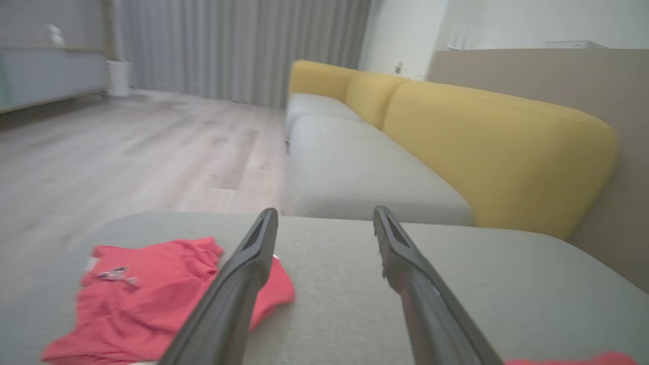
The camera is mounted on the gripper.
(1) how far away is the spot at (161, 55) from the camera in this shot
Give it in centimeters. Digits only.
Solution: 312.6
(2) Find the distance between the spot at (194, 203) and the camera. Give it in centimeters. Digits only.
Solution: 112.6
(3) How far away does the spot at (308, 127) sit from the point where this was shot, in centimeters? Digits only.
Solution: 130.1
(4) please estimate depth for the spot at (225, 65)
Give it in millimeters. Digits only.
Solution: 3294
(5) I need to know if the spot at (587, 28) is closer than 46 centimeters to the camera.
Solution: no
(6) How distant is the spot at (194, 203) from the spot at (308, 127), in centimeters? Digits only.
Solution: 66.8
